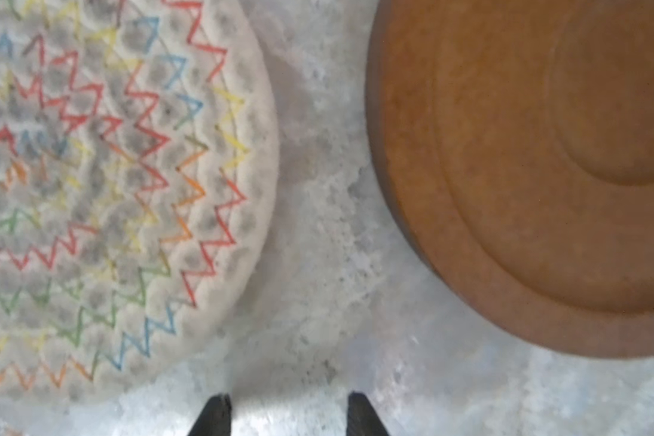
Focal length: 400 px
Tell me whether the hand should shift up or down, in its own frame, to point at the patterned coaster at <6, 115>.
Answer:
Up.
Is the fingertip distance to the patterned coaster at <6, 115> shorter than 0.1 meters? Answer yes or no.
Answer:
Yes.
